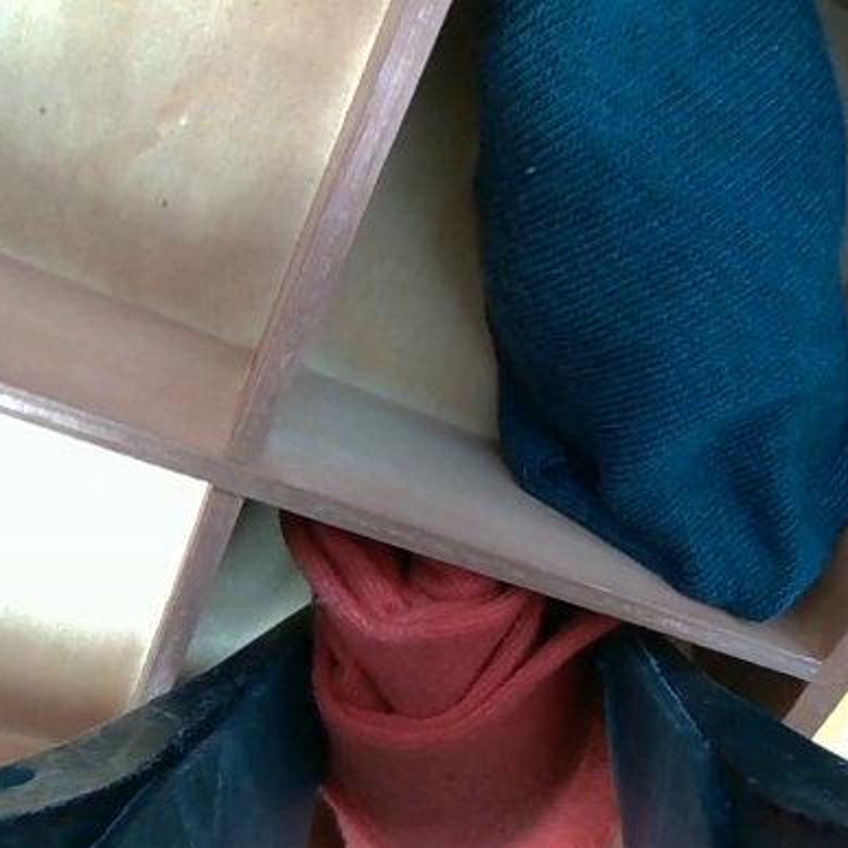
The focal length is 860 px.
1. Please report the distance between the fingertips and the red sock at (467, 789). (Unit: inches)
1.3 in.
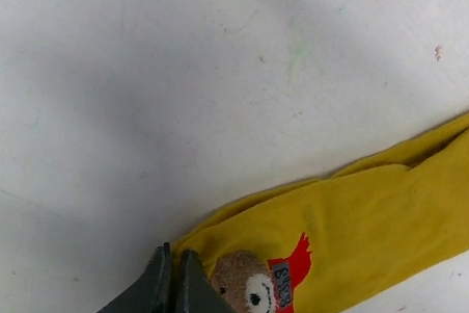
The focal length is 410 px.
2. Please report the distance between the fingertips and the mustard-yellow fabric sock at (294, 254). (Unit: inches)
2.0 in.
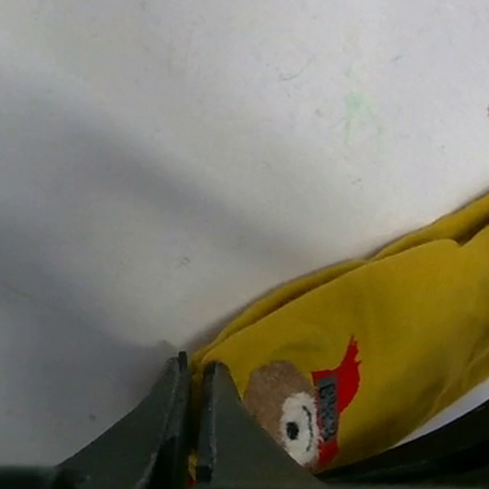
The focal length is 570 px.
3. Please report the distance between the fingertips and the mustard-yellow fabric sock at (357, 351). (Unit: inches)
2.4 in.
